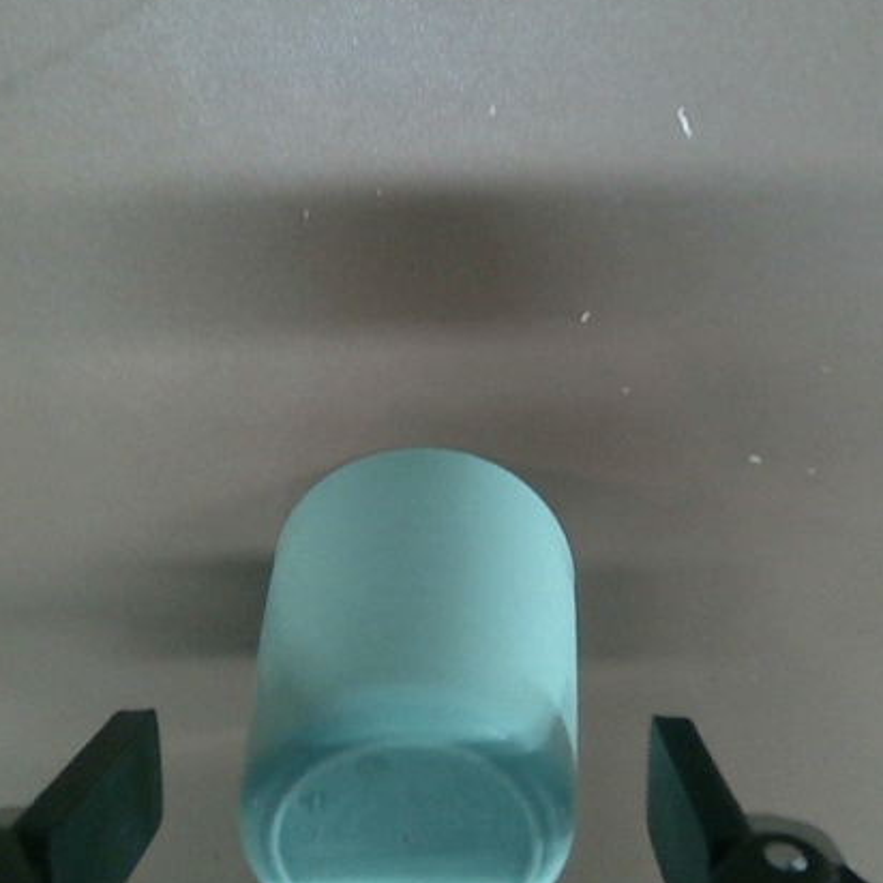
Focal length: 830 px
Determine whether the light blue cup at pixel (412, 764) is within 6 cm of the end-effector fingertips. Return a boolean. Answer: True
